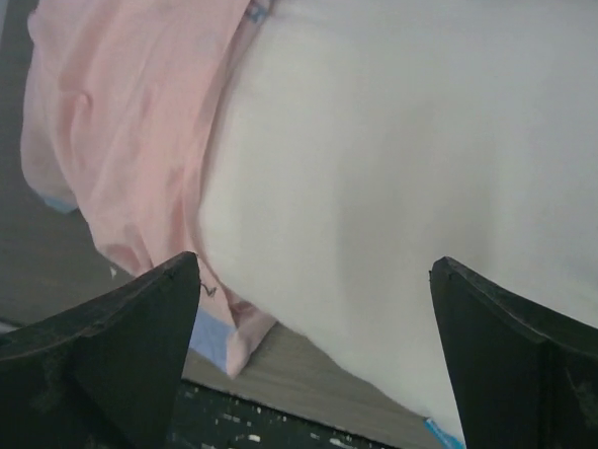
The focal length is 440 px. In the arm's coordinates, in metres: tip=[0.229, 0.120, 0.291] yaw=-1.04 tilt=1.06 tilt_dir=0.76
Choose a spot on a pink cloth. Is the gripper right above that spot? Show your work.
Pink cloth: at (144, 25)
Going straight down, the gripper lands at: (385, 267)
Gap right in the image ≈ -0.151 m
Gap up in the image ≈ 0.161 m
Image right, in the arm's axes = (cos(yaw), sin(yaw)) = (cos(-1.04), sin(-1.04)) = (0.506, -0.862)
Image up, in the arm's axes = (-sin(yaw), cos(yaw)) = (0.862, 0.506)
Move = gap right × image right + gap up × image up = -0.151 × (0.506, -0.862) + 0.161 × (0.862, 0.506) = (0.062, 0.212) m
Target = tip + move = (0.229, 0.120) + (0.062, 0.212) = (0.291, 0.332) m
Length of the move = √(0.062² + 0.212²) = 0.221 m
Lined up (within 0.02 m)? 0.221 ≥ 0.02, so no
